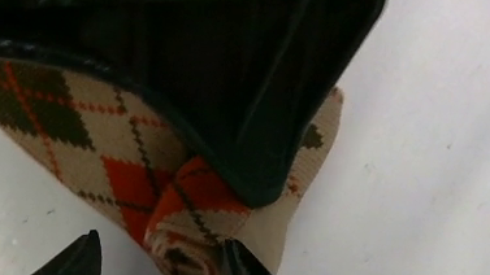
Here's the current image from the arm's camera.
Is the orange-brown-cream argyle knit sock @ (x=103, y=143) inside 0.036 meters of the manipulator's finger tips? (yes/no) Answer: No.
